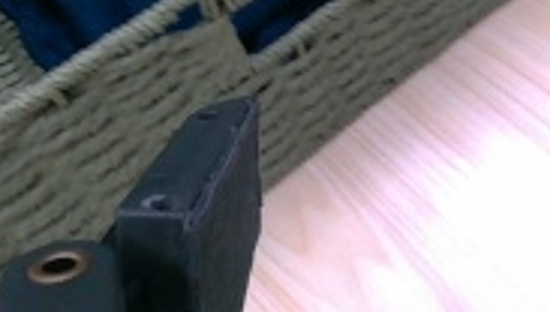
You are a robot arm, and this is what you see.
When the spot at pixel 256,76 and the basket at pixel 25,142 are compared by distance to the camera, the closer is the basket at pixel 25,142.
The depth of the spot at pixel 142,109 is 23.5 cm.
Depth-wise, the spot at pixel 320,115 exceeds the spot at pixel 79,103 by 7.6 cm.
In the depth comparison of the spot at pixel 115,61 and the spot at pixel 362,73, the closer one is the spot at pixel 115,61.
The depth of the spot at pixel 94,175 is 24.1 cm.
